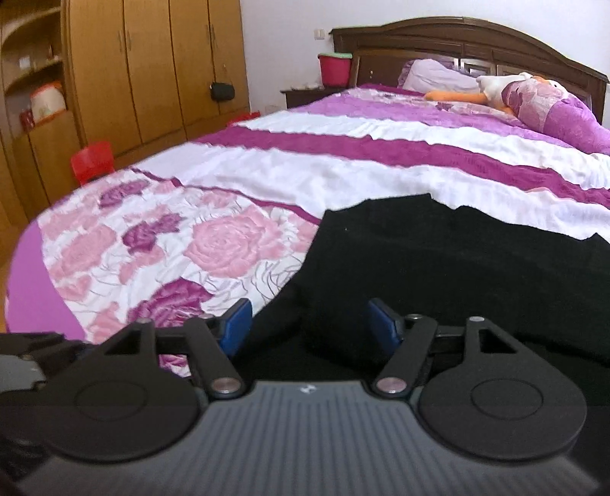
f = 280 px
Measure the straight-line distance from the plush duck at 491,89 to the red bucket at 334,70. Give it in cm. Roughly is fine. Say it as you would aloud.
One hundred nine centimetres
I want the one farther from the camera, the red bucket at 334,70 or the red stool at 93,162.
The red bucket
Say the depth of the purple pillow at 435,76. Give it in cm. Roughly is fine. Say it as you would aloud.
One hundred forty-four centimetres
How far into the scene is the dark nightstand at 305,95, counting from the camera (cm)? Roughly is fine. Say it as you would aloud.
One hundred eighty centimetres
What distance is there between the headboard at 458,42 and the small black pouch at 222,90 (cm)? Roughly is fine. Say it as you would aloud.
One hundred eighty-seven centimetres
